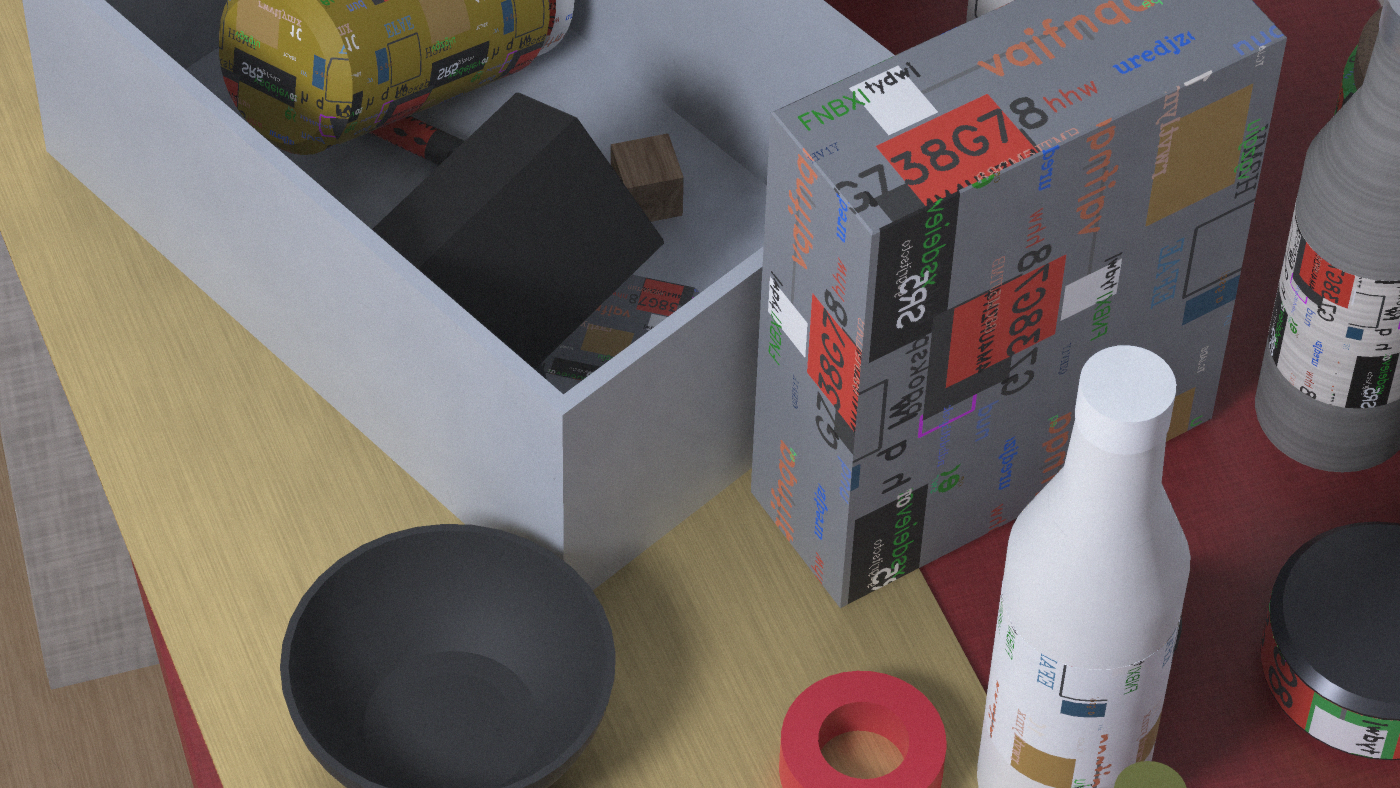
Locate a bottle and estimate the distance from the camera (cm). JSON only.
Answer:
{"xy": [1090, 593], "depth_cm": 135.3}

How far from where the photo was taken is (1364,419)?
1548mm

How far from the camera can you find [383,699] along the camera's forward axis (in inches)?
58.92

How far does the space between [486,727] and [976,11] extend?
355 mm

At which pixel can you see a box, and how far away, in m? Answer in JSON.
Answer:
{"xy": [524, 227], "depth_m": 1.510}

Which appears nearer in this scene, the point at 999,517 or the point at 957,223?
the point at 957,223

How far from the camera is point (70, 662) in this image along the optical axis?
253.7 cm

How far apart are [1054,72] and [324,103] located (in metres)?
0.304

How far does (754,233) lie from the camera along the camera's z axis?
5.352ft

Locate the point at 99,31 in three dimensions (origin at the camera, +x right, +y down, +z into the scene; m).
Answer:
(-0.221, -0.133, 1.544)

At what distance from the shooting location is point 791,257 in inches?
56.14

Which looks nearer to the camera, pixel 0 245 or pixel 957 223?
pixel 957 223

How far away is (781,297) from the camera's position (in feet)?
4.756

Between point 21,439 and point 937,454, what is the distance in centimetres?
98.3

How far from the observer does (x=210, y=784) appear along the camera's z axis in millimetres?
1482

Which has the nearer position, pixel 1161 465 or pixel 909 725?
pixel 1161 465

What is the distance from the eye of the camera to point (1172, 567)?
1361 mm

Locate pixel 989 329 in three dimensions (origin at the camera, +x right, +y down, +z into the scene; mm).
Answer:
(100, -22, 1443)

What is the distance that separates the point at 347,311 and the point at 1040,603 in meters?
0.300
